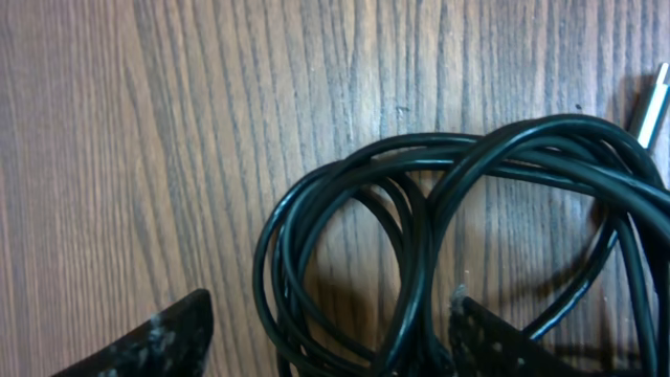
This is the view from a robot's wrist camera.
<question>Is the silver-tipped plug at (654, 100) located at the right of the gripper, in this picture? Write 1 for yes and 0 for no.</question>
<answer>1</answer>
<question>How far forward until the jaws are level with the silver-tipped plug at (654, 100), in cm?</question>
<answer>4.2</answer>
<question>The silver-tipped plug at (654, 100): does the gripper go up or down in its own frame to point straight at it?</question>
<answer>up</answer>
